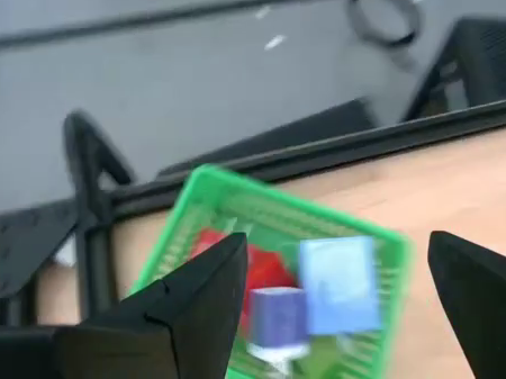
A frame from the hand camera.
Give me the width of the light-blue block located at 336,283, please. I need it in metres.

Roughly 0.042 metres.

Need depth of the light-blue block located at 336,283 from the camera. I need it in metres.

0.215 metres or so.

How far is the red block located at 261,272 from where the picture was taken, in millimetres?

It's roughly 225 millimetres from the lens.

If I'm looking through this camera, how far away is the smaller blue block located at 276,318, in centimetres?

About 19.6 centimetres.

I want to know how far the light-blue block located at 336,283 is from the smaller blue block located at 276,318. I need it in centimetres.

Best guess: 4.1 centimetres.

